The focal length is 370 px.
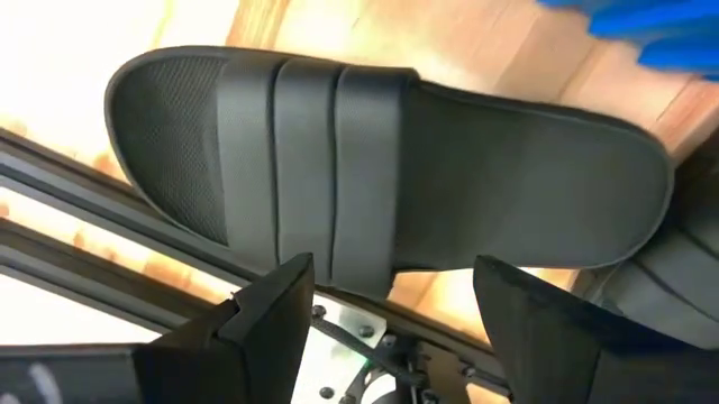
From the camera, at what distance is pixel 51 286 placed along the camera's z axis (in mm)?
210

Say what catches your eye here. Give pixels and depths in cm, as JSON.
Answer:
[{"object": "black slide", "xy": [382, 180], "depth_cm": 15.7}]

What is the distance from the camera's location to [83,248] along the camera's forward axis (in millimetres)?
214

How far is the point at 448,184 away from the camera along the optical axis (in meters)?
0.185

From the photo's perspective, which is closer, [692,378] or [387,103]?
[692,378]

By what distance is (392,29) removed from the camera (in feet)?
0.562

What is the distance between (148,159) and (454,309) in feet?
0.626

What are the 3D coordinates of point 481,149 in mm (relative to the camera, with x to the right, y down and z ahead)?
(58, -27, 179)

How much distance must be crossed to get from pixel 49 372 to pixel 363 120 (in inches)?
5.08

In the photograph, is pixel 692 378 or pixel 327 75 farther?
pixel 327 75

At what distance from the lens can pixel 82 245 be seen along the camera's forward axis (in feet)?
0.698

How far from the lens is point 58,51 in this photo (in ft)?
0.573

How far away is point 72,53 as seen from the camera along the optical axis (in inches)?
6.90

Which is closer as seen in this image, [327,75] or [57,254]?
[327,75]

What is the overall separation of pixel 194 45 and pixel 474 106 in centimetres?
13.0

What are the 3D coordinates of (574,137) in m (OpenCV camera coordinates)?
(0.103, -0.033, 0.175)

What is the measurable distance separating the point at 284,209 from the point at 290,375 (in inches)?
3.62

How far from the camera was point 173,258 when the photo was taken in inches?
8.19
